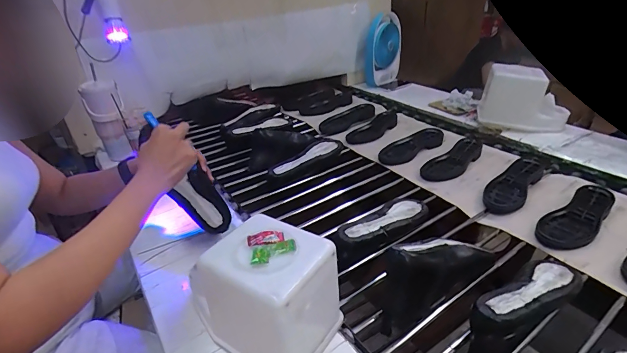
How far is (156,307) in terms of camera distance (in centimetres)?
62.3

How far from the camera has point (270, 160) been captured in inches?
44.82

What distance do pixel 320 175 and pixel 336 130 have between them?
1.204 ft

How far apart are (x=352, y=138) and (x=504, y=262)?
0.673 metres

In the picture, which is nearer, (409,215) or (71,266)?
(71,266)

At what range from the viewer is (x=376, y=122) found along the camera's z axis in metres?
1.354

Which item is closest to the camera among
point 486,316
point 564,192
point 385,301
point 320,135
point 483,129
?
point 486,316

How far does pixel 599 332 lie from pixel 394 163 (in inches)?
24.93

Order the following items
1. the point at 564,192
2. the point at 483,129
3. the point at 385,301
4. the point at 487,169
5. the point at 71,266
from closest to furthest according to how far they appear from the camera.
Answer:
the point at 71,266 < the point at 385,301 < the point at 564,192 < the point at 487,169 < the point at 483,129

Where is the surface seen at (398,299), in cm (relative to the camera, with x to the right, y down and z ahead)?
(14.3, 20.6, 60.9)

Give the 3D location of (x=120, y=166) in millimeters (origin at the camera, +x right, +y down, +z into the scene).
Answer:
(-417, -21, 785)

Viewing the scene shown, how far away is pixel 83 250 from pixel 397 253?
0.449 m

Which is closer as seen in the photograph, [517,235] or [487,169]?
[517,235]

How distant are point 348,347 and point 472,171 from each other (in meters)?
0.673

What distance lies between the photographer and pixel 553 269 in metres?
0.615

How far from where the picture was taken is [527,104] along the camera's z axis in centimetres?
112.1

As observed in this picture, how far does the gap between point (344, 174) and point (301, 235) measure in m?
0.570

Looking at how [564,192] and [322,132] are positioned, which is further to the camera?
[322,132]

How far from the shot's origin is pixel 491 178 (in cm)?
96.4

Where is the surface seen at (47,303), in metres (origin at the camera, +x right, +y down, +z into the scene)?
(-0.306, 0.146, 0.418)

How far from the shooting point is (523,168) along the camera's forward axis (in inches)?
38.32

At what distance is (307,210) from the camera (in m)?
0.916

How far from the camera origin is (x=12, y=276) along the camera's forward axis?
1.339 feet
